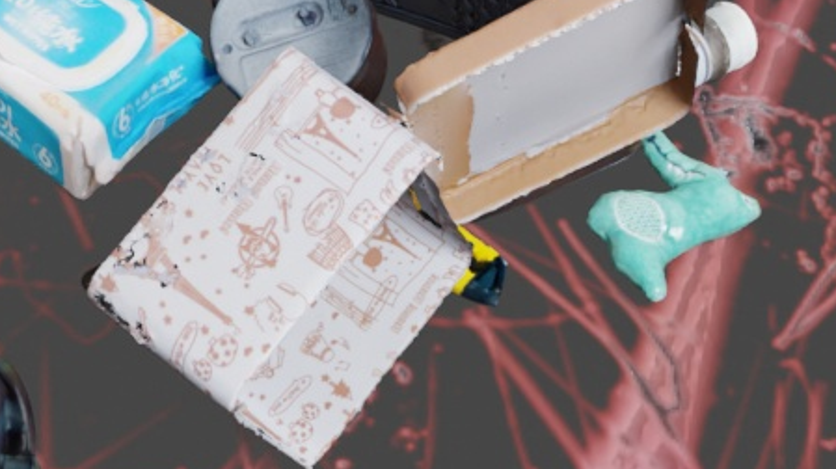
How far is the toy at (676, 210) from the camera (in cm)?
85.9
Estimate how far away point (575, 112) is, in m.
0.857
